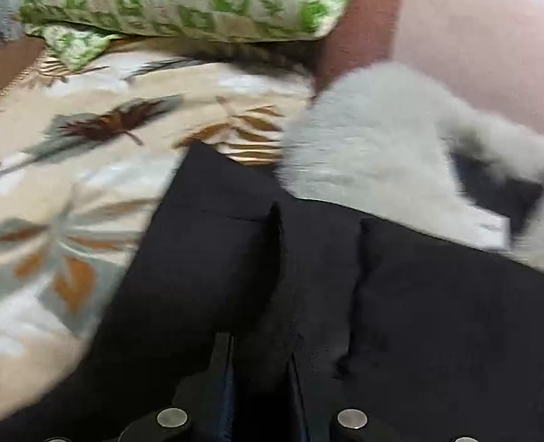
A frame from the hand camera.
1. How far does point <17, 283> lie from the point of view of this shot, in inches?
8.6 inches
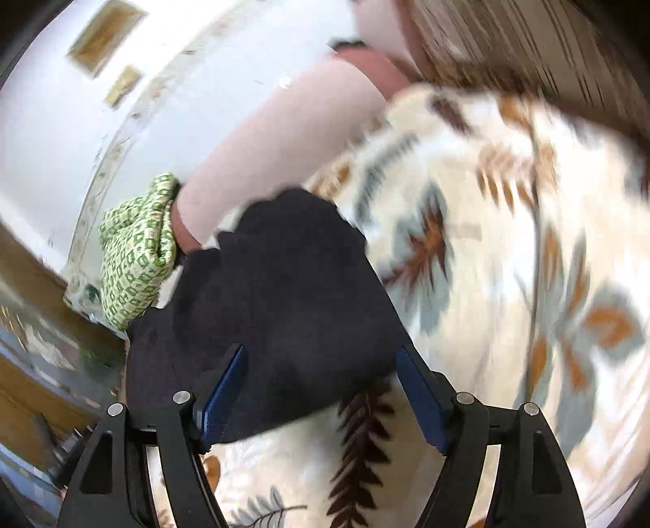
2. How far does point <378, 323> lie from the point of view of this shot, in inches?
6.3 inches
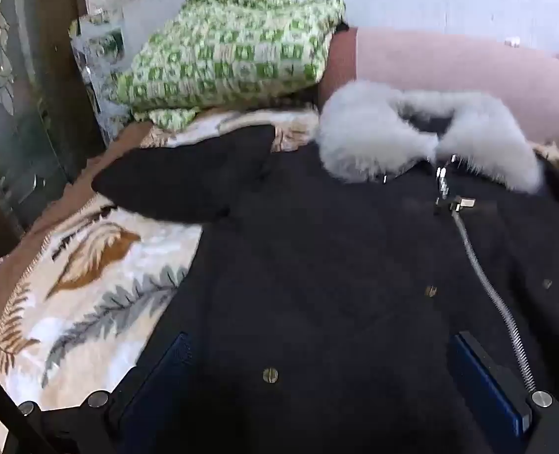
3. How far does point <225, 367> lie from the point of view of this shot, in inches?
6.9 inches
